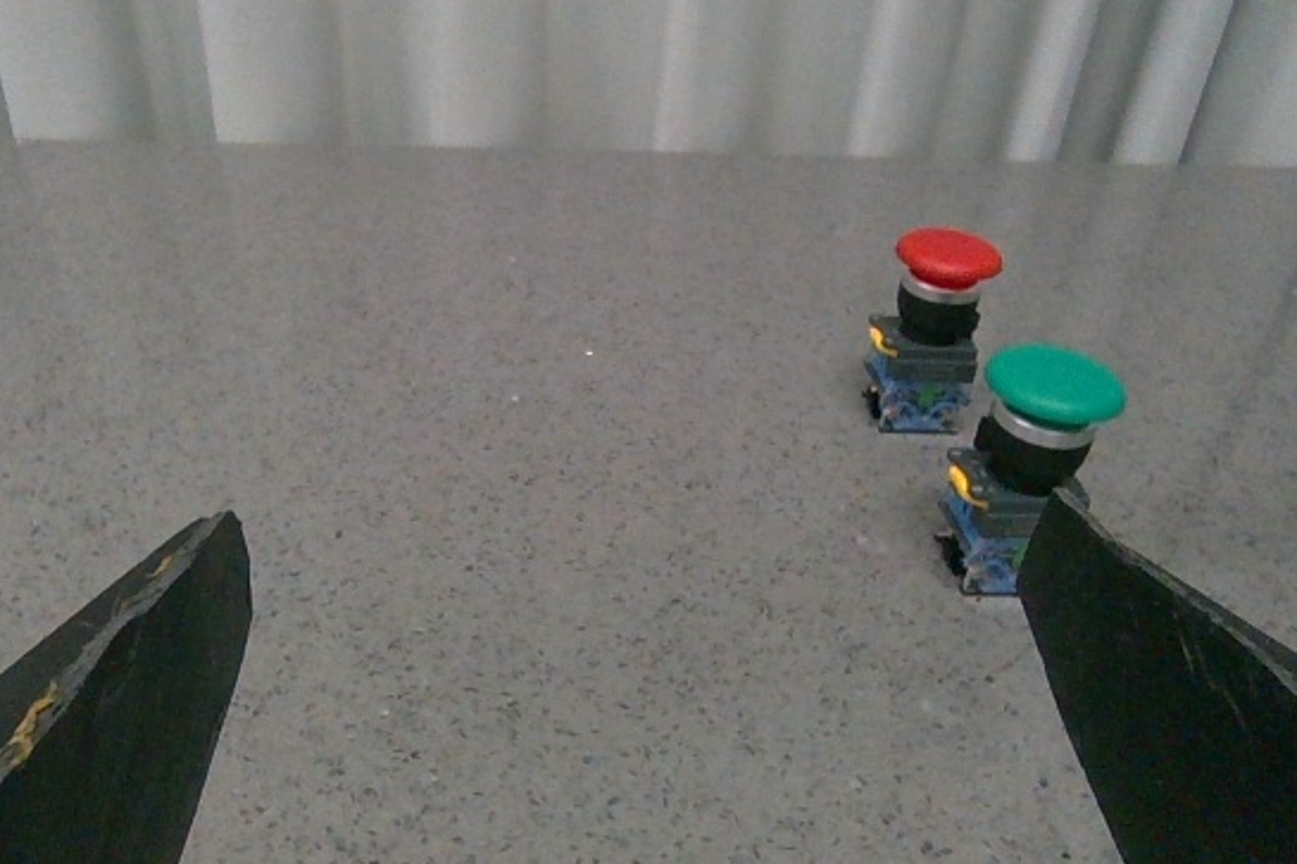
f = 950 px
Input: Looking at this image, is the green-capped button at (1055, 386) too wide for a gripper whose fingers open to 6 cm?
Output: No
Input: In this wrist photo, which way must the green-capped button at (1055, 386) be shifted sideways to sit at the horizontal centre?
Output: Left
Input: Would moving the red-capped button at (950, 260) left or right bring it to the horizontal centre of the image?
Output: Left
